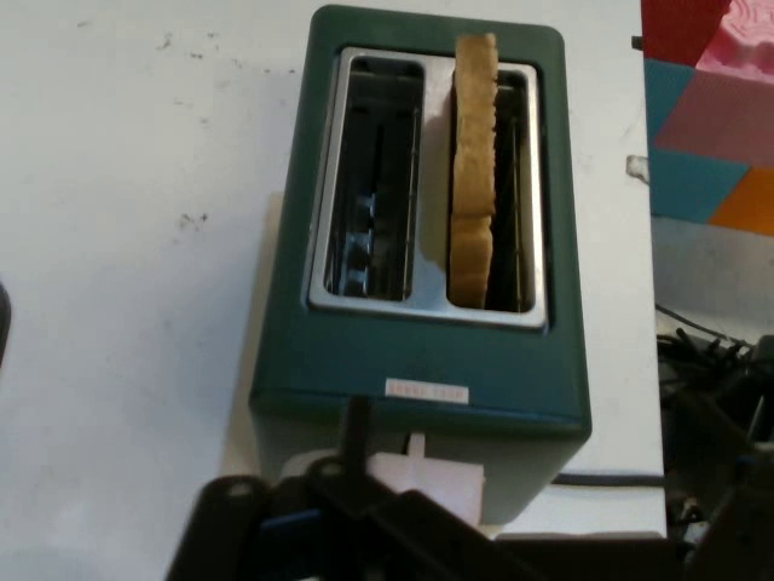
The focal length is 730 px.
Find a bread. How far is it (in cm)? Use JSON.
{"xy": [477, 53], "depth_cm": 28.1}
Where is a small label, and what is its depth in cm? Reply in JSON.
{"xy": [396, 387], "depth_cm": 25.9}
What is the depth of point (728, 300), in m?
1.17
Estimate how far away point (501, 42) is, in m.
0.36
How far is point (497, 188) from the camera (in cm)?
35.0
